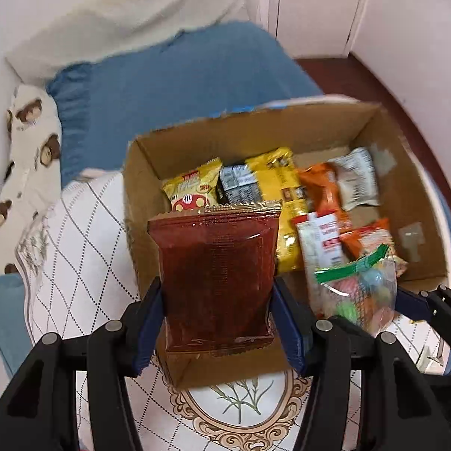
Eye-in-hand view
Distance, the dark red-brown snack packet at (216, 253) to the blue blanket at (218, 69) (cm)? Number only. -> 100.4
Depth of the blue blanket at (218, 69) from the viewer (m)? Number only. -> 0.847
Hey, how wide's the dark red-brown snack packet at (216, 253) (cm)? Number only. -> 5.4
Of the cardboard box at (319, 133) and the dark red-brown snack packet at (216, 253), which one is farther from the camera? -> cardboard box
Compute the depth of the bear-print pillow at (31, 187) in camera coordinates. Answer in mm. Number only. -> 718
